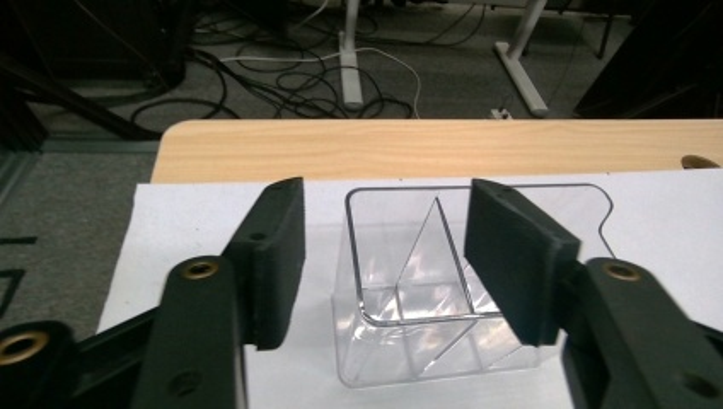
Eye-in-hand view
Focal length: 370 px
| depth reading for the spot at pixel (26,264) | 85.3 cm. |
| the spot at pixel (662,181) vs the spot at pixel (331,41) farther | The spot at pixel (331,41). |
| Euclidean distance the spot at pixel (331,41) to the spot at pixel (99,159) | 98.0 cm. |
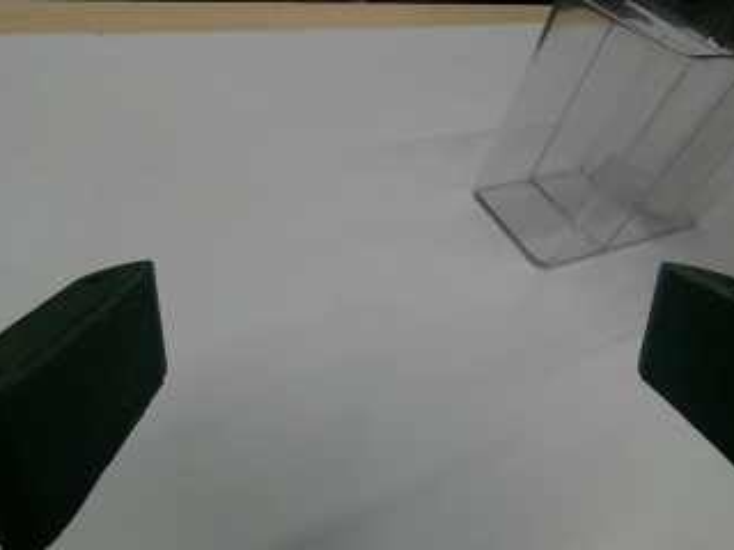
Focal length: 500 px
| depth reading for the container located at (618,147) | 18.7 cm. |
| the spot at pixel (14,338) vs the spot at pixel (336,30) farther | The spot at pixel (336,30). |
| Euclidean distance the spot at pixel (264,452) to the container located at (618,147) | 16.6 cm. |
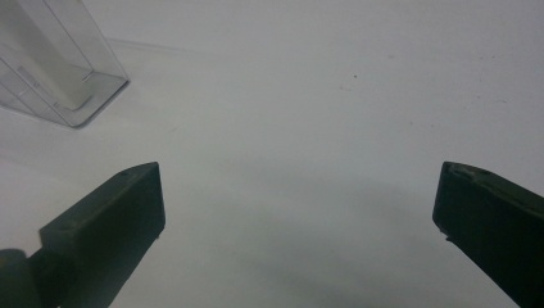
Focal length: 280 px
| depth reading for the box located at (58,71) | 17.5 cm. |
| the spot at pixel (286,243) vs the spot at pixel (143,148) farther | The spot at pixel (143,148). |
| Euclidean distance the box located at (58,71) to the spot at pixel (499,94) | 27.9 cm. |
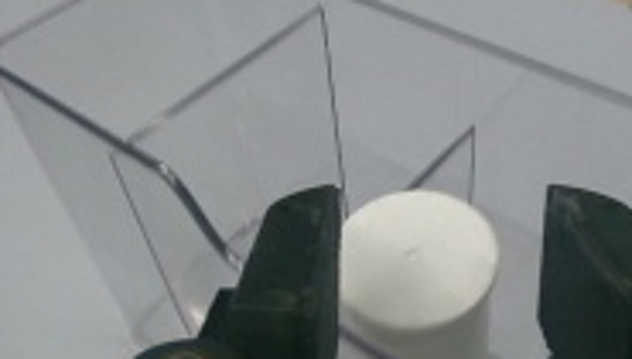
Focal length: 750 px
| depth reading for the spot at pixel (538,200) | 15.3 cm. |
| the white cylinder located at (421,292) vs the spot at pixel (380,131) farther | The spot at pixel (380,131). |
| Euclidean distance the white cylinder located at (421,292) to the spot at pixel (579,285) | 2.4 cm. |
